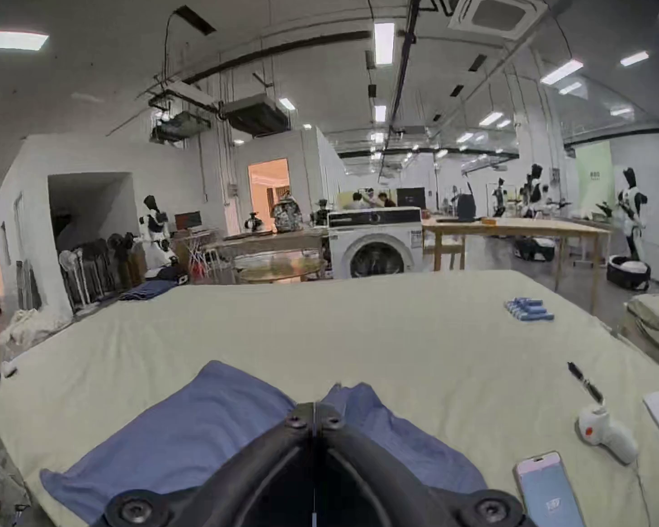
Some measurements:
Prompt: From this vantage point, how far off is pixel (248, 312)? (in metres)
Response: Estimated at 0.848 metres.

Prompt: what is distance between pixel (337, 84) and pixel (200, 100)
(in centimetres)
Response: About 525.6 centimetres apart.

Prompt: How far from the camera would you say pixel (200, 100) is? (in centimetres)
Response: That's 406.1 centimetres.

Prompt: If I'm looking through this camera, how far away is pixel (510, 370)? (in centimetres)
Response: I'd estimate 39.9 centimetres.

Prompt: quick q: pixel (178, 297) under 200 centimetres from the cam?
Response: yes

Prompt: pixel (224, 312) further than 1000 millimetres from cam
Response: no

